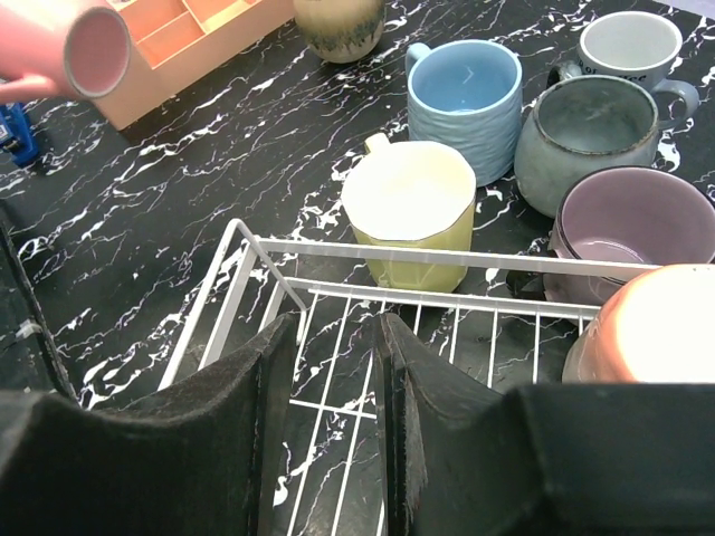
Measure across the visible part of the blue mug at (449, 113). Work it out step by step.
True size ≈ 9.0 cm
Edges: (407, 115), (520, 111)
Size in pixels = √((520 - 407)² + (115 - 111)²) = 113 px
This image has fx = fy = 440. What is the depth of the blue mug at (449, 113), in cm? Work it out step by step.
Depth = focal length × true size / size in pixels = 440 × 9.0 / 113 = 35.0 cm
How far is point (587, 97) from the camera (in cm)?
32.3
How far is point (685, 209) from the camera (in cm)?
26.6
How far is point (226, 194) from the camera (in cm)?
46.2
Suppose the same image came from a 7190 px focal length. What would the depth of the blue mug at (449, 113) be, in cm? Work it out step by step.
Depth = focal length × true size / size in pixels = 7190 × 9.0 / 113 = 572.7 cm
